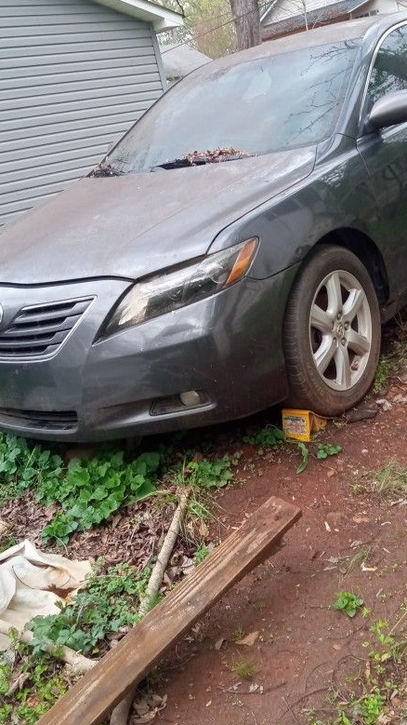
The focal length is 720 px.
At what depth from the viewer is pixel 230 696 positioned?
6.83 feet

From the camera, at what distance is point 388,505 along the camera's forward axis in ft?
8.67

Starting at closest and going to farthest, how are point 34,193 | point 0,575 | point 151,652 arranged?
point 151,652
point 0,575
point 34,193

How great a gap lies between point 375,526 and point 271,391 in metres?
0.64

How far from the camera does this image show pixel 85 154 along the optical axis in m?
10.9

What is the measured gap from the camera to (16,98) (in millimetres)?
9949

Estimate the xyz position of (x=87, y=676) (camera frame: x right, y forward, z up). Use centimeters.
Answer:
(-32, 210, -87)

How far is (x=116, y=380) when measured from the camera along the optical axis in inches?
104

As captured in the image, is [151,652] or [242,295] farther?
[242,295]

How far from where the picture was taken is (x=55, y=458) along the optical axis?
327cm

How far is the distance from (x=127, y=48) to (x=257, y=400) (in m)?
9.91

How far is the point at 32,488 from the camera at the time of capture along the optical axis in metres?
3.28

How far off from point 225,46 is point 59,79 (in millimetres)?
22571

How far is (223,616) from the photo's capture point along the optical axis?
7.79 feet

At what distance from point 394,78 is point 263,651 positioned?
9.28 ft

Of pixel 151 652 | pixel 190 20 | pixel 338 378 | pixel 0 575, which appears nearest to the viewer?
pixel 151 652

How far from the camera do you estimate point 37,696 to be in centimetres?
227

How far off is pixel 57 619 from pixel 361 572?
101 centimetres

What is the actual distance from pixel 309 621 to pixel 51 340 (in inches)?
52.9

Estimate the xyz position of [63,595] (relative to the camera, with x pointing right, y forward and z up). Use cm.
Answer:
(-49, 264, -82)

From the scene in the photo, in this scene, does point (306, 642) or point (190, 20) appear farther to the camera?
point (190, 20)

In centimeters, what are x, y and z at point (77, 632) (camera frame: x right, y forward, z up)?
(-40, 240, -86)

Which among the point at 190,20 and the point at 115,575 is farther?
the point at 190,20
